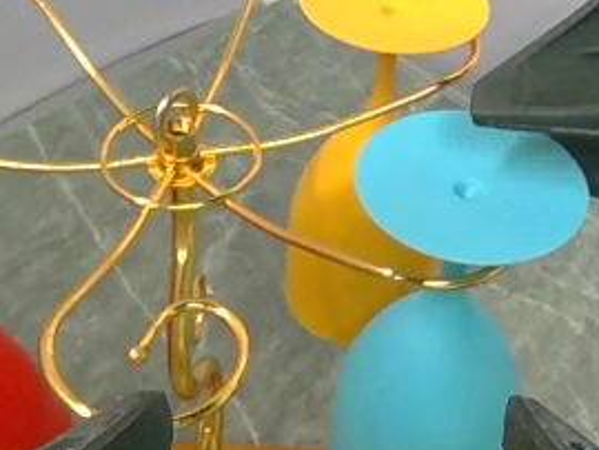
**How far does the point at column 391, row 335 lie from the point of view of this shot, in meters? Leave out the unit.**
0.32

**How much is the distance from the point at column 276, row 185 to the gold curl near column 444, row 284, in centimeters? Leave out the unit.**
51

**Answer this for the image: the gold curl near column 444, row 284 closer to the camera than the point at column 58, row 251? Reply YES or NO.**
YES

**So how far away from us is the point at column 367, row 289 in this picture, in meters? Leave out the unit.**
0.41

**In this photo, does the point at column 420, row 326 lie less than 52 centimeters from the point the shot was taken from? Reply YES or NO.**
YES

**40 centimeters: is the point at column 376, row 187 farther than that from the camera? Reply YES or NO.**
NO

